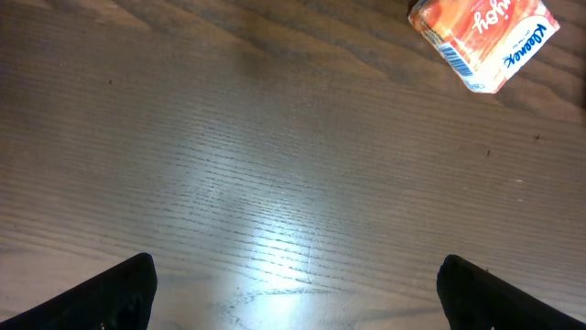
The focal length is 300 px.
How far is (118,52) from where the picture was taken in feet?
0.638

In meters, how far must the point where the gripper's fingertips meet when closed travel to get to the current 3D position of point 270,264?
0.166

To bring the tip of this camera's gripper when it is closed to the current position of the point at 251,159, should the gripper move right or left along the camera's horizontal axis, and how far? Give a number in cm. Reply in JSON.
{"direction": "left", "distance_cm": 3.1}

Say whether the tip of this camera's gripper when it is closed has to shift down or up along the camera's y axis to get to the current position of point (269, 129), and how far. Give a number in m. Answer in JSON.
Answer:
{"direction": "up", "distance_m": 0.060}

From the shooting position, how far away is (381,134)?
223 mm

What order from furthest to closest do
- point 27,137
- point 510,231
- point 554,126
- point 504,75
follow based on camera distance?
1. point 510,231
2. point 554,126
3. point 27,137
4. point 504,75

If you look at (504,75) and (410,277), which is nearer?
(504,75)

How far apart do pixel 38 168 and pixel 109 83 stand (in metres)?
0.085

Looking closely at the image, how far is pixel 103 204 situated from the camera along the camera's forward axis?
227 millimetres

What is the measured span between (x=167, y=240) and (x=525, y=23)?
0.947ft

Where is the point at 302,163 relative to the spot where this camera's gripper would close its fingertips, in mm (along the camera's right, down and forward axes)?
(7, -35, 131)

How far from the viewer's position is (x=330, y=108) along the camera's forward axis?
0.215 metres

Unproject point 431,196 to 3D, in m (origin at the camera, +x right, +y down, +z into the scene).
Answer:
(0.112, 0.025, 0.242)

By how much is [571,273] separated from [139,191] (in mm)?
389

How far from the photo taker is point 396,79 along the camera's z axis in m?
0.211

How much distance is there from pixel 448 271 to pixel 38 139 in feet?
0.861

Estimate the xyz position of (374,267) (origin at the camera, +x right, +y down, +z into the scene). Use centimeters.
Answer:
(6.9, 8.9, 25.9)

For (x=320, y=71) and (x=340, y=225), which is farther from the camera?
(x=340, y=225)

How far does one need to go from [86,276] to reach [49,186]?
0.267 feet

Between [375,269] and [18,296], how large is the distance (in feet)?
0.996

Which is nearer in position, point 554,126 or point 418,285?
point 554,126

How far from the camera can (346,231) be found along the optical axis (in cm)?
24.7

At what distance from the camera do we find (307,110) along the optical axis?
0.702ft

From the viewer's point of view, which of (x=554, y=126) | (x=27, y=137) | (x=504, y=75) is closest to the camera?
(x=504, y=75)

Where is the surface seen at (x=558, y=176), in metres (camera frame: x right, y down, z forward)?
(0.218, 0.009, 0.244)

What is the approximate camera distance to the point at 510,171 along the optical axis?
23.9 cm

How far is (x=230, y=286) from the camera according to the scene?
0.842 ft
